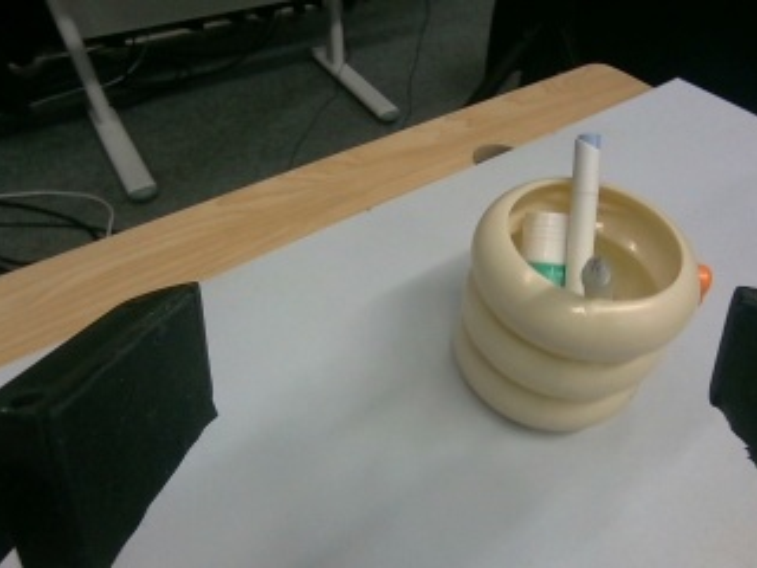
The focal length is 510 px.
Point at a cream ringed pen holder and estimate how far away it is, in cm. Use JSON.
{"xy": [559, 349], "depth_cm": 21.2}
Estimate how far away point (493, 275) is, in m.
0.220
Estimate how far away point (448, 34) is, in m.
2.063
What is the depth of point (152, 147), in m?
1.445
